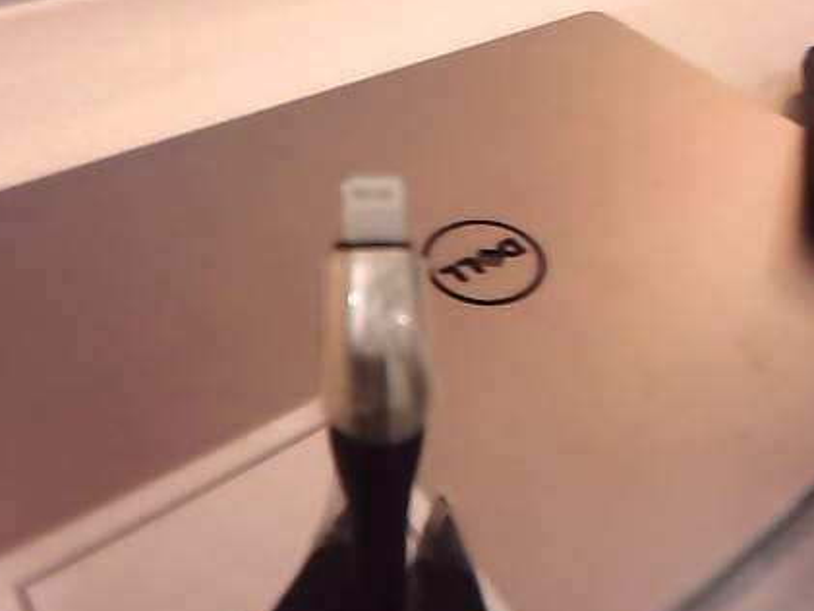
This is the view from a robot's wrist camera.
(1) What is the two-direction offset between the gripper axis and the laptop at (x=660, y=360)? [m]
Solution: 0.060 meters right; 0.091 meters down
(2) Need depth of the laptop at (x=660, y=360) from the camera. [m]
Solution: Around 0.256 meters
